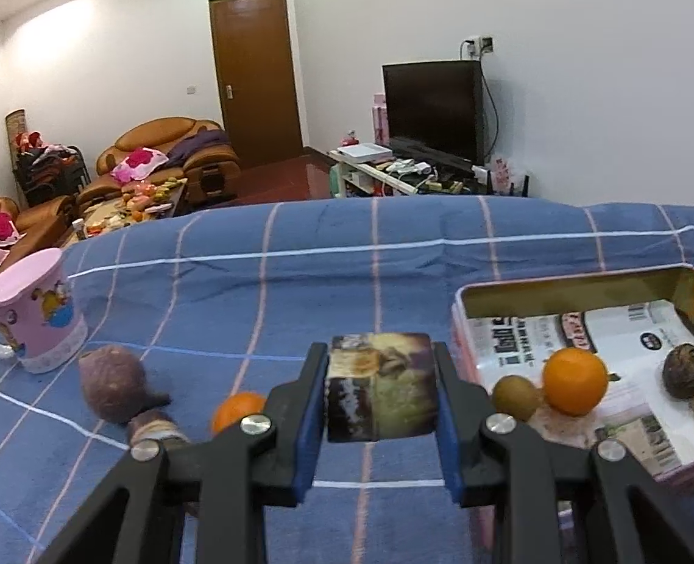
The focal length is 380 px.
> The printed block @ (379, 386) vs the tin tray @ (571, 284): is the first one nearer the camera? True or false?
True
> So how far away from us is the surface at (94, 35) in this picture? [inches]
105.5 inches
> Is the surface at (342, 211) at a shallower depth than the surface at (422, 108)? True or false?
True
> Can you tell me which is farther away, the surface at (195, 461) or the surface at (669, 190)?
The surface at (669, 190)
